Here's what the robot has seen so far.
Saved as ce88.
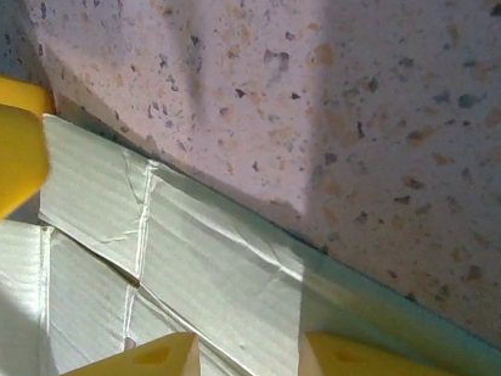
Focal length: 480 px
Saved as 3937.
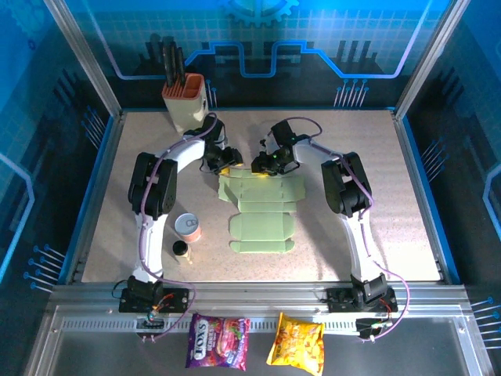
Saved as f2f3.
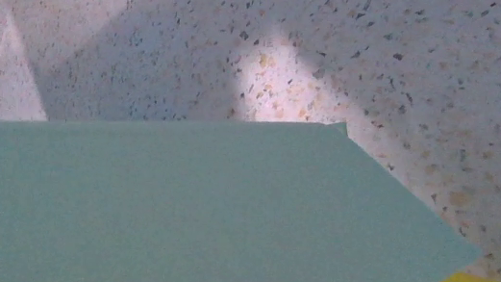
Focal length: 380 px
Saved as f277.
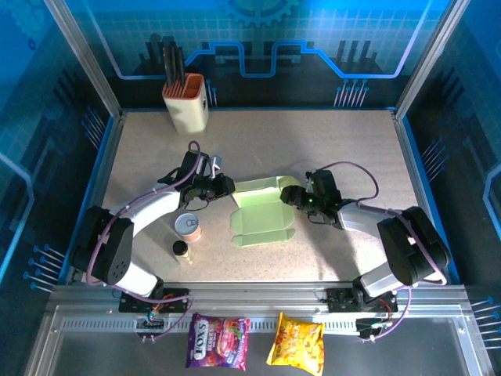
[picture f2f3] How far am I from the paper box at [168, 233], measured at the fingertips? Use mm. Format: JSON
{"answer_mm": 32}
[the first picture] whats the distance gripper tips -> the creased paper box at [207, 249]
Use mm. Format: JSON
{"answer_mm": 27}
